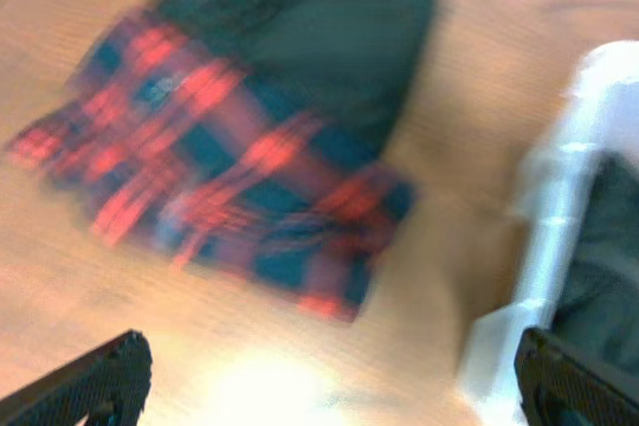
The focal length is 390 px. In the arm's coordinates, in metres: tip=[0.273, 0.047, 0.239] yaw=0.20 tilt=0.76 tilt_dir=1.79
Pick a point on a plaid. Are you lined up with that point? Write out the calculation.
Plaid: at (215, 172)
Where the gripper would land if lowered straight down: (328, 337)
Offset right in the picture ≈ -0.097 m
Offset up in the picture ≈ 0.136 m
Picture right, in the arm's axes = (cos(yaw), sin(yaw)) = (cos(0.20), sin(0.20)) = (0.980, 0.199)
Picture up, in the arm's axes = (-sin(yaw), cos(yaw)) = (-0.199, 0.980)
Move = offset right × picture right + offset up × picture up = -0.097 × (0.980, 0.199) + 0.136 × (-0.199, 0.980) = (-0.122, 0.114) m
New position = tip + move = (0.273, 0.047) + (-0.122, 0.114) = (0.151, 0.161) m
Length of the move = √((-0.122)² + 0.114²) = 0.167 m
Lined up (within 0.02 m)? 0.167 ≥ 0.02, so no
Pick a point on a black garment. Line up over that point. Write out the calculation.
Black garment: at (627, 314)
Where the gripper would land if lowered straight down: (328, 337)
Offset right in the picture ≈ 0.187 m
Offset up in the picture ≈ 0.015 m
Picture right, in the arm's axes = (cos(yaw), sin(yaw)) = (cos(0.20), sin(0.20)) = (0.980, 0.199)
Picture up, in the arm's axes = (-sin(yaw), cos(yaw)) = (-0.199, 0.980)
Move = offset right × picture right + offset up × picture up = 0.187 × (0.980, 0.199) + 0.015 × (-0.199, 0.980) = (0.180, 0.052) m
New position = tip + move = (0.273, 0.047) + (0.180, 0.052) = (0.453, 0.099) m
Length of the move = √(0.180² + 0.052²) = 0.187 m
Already lined up (within 0.02 m)? 0.187 ≥ 0.02, so no
